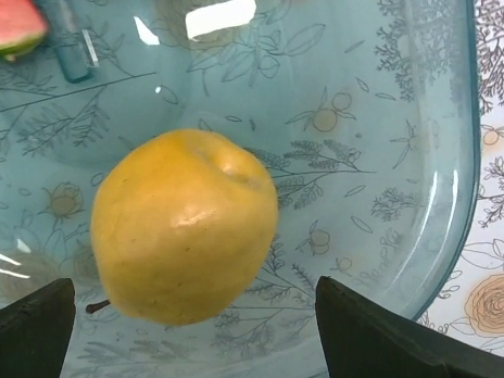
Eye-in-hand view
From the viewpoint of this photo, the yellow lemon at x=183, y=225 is 5.6 in away.
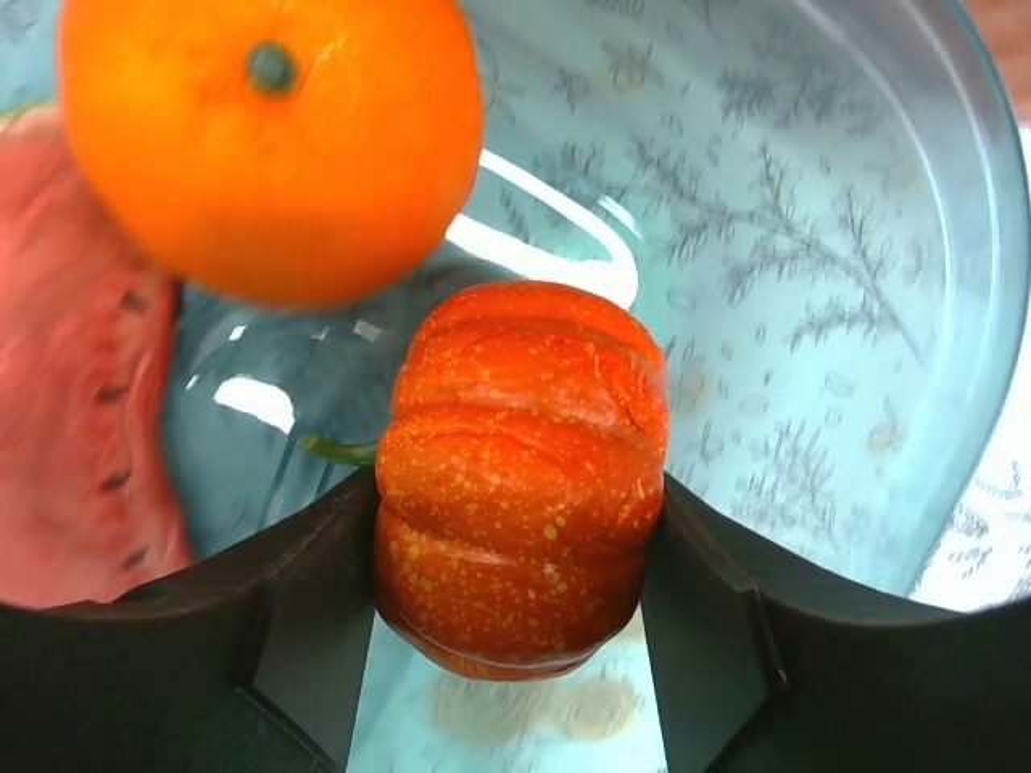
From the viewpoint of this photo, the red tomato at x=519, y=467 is 3.9 in away.
